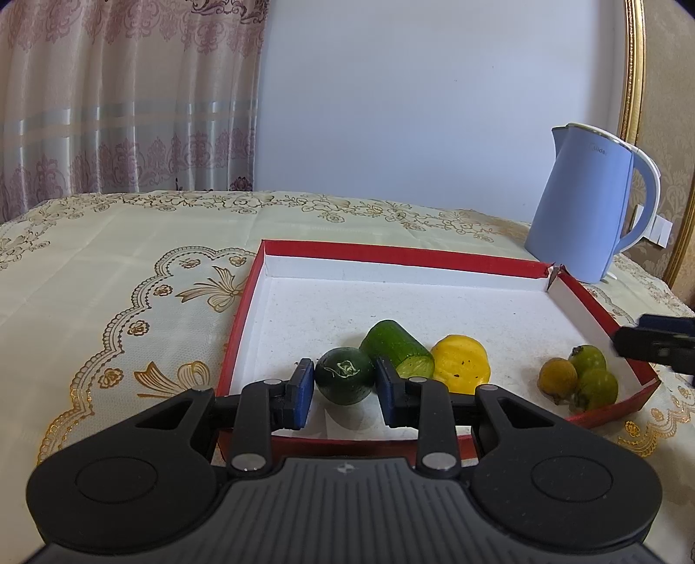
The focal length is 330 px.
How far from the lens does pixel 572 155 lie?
36.3 centimetres

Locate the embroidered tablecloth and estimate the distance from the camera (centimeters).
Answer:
(109, 269), 26.1 centimeters

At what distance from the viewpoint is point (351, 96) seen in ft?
3.194

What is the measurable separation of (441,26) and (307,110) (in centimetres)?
56.7

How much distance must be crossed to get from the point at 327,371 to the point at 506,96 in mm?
1045

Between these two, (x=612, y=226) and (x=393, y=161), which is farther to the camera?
(x=393, y=161)

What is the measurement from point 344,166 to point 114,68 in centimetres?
83.9

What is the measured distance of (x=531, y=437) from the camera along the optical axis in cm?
6.1

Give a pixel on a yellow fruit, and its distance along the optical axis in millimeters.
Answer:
(463, 369), 181 millimeters

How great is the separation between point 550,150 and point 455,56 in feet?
1.404

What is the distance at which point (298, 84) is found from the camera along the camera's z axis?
1.001m

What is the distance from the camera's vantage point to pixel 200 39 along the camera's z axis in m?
0.744

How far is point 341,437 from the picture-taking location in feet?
0.512

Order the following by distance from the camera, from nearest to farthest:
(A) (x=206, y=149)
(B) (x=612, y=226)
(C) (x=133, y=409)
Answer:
(C) (x=133, y=409), (B) (x=612, y=226), (A) (x=206, y=149)

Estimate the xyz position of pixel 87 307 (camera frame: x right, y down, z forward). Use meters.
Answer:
(-0.214, 0.016, 0.207)

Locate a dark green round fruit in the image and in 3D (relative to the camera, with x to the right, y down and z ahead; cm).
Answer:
[344,382], at (0.0, 4.2, 14.0)

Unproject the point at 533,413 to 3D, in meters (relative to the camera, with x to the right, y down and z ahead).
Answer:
(0.053, 0.035, 0.075)

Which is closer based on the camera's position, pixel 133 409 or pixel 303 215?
pixel 133 409

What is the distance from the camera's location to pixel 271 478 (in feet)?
0.177

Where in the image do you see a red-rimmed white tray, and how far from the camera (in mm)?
(435,254), 295 mm

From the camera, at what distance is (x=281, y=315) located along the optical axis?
240 mm

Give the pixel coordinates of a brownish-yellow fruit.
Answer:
(557, 375)
